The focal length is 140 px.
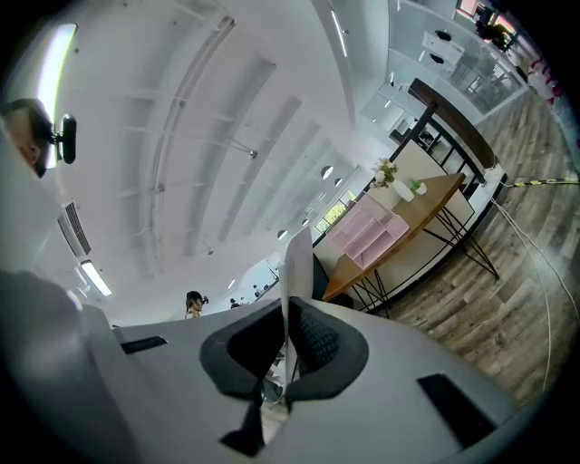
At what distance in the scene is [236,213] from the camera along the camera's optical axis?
171.38 inches

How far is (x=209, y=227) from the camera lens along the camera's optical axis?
12.650 feet

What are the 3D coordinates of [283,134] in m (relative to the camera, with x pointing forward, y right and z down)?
(3.322, -0.159, -2.651)

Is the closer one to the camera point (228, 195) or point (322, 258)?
point (322, 258)

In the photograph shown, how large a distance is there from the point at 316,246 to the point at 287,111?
3.52 m

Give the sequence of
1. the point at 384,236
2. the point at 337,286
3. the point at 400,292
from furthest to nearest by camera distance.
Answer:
the point at 400,292 > the point at 337,286 > the point at 384,236

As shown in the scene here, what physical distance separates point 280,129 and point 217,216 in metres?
3.04

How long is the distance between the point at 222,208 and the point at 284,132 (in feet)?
9.16

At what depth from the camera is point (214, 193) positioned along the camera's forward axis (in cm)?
317.3

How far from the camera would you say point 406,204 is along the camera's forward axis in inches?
29.62

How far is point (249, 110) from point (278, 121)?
38.83 inches

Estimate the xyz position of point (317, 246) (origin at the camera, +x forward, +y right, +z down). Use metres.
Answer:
(1.385, 0.295, 0.161)

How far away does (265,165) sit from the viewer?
3.74 metres

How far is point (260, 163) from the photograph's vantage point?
3.59m

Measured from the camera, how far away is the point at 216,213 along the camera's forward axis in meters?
3.71

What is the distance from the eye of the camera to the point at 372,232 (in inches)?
24.37

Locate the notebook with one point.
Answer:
[296,268]
